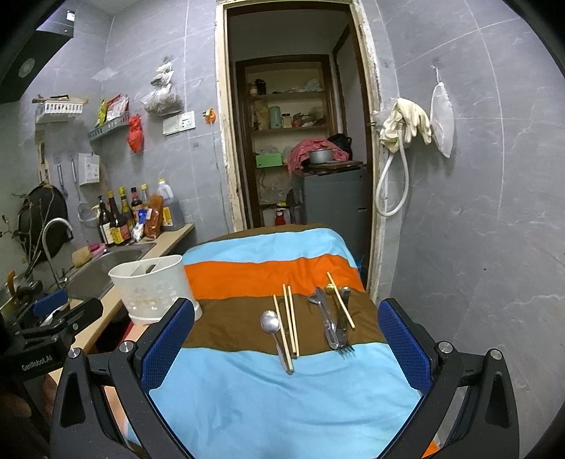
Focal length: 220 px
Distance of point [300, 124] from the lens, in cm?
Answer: It's about 201.5 centimetres away.
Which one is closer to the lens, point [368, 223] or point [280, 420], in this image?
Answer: Point [280, 420] is nearer.
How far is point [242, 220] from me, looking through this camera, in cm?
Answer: It's 104.4 centimetres away.
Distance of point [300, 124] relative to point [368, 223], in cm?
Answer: It comes to 141.3 centimetres.
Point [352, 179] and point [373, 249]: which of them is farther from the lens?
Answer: Looks like point [352, 179].
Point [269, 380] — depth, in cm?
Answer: I'd estimate 25.6 centimetres.
